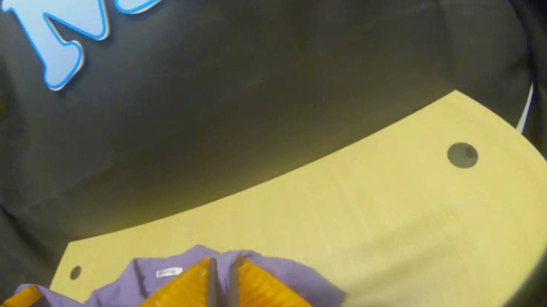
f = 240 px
Question: What's the distance to the shirt at x=296, y=283 from the camera position? No need to be exact.
Answer: 23 cm

Question: I want the one farther from the camera, the spot at pixel x=208, y=228 or the spot at pixel x=102, y=12.
Answer: the spot at pixel x=208, y=228

Question: Compute the norm of the vector from the shirt at x=296, y=283 to the spot at pixel x=204, y=185. No need to be exact.
Answer: 25 cm

Question: How far back from the lens is the spot at pixel x=50, y=59? No need to be exact.
Answer: 21 cm

Question: How far from the camera would you say the spot at pixel x=370, y=43 is? No need to be exact.
Answer: 29 cm

Question: Between the spot at pixel x=102, y=12 and the spot at pixel x=208, y=228, what's the distance? No need to be exact.
Answer: 41 cm

Question: Determine the distance from the spot at pixel x=298, y=281 to the spot at pixel x=370, y=43. No need to be exact.
Answer: 36 cm

Question: 50 cm — is the spot at pixel x=162, y=158 closer than that to the camera? True or false?
Answer: true

